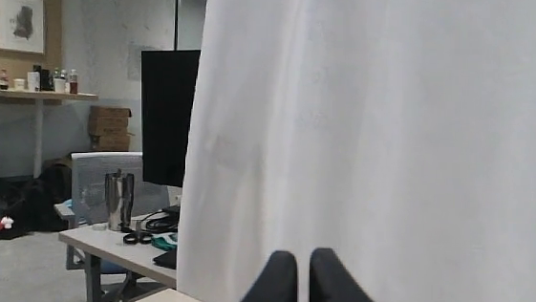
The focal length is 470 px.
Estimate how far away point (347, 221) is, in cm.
80.1
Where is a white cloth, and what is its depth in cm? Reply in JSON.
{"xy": [394, 114], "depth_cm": 73.9}
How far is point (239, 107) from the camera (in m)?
0.897
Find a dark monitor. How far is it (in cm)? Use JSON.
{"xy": [168, 71], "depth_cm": 134.8}
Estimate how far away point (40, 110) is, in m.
4.654
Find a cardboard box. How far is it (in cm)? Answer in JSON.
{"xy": [107, 120], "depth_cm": 517.6}
